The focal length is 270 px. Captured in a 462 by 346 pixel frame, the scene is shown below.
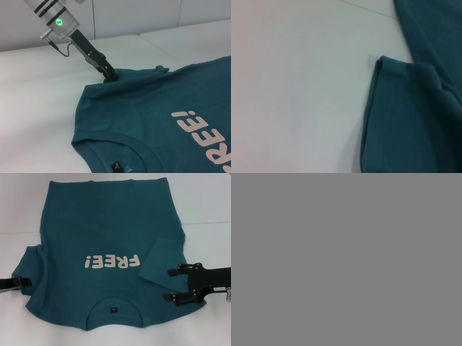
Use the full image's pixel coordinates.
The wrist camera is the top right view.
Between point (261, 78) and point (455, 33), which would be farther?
point (455, 33)

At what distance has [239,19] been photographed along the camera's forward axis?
254 millimetres

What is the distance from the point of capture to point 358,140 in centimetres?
22.0

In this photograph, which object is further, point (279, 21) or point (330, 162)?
point (279, 21)

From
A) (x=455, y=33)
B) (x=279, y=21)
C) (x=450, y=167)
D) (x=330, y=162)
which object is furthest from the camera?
(x=455, y=33)

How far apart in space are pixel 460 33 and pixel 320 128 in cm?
25.1

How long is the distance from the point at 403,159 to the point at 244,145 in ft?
0.403

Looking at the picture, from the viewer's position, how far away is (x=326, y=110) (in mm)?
227

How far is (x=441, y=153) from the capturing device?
0.238 m

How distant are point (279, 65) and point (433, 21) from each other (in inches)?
8.64

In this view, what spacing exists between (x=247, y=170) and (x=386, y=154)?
4.13 inches

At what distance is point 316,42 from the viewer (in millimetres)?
269

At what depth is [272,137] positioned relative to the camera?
198 millimetres

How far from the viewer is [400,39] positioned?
0.318 meters

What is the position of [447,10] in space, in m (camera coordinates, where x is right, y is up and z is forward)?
(0.144, 0.108, 0.389)

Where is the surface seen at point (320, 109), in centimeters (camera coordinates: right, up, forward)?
(-2.1, -1.9, 22.5)

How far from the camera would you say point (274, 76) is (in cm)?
23.0

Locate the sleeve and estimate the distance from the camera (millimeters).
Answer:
(409,131), 241 millimeters
